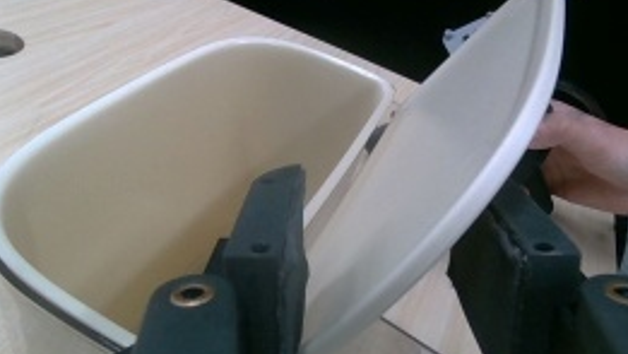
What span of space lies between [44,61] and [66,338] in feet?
1.239

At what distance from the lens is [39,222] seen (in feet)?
0.481

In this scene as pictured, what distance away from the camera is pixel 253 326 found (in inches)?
2.99

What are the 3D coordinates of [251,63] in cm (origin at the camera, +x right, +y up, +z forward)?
(-2.7, 4.9, 22.7)

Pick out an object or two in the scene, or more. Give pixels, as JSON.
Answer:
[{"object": "cream lid", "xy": [446, 150]}]

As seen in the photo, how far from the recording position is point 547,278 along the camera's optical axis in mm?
73

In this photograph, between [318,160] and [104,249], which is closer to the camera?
[104,249]

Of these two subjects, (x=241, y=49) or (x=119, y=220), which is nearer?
(x=119, y=220)

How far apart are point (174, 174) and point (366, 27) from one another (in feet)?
2.721

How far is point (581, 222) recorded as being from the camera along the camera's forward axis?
425 mm

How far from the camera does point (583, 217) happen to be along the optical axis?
431mm

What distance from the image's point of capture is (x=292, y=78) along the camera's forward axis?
233mm

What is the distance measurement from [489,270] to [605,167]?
0.968 ft

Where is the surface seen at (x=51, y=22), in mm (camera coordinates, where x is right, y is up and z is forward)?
(-237, 139, 477)

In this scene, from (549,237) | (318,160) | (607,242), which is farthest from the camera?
(607,242)

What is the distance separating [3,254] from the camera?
4.56 inches

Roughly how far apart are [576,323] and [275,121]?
188 mm

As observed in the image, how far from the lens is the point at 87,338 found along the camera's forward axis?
10.8 centimetres
